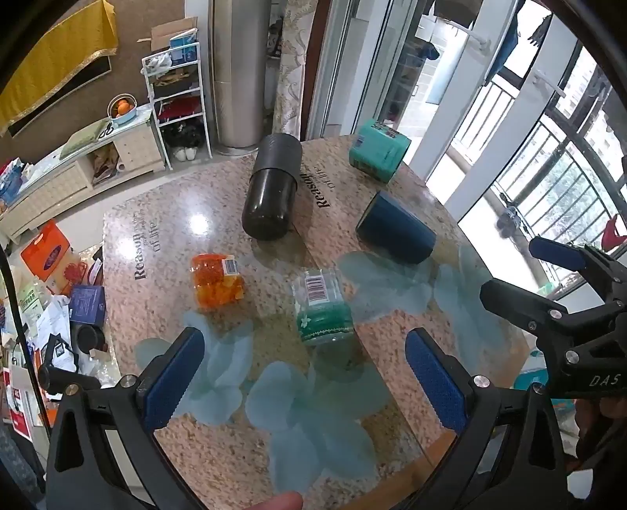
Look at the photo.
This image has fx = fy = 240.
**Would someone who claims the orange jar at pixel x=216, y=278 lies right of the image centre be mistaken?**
yes

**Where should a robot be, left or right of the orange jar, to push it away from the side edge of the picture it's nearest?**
left

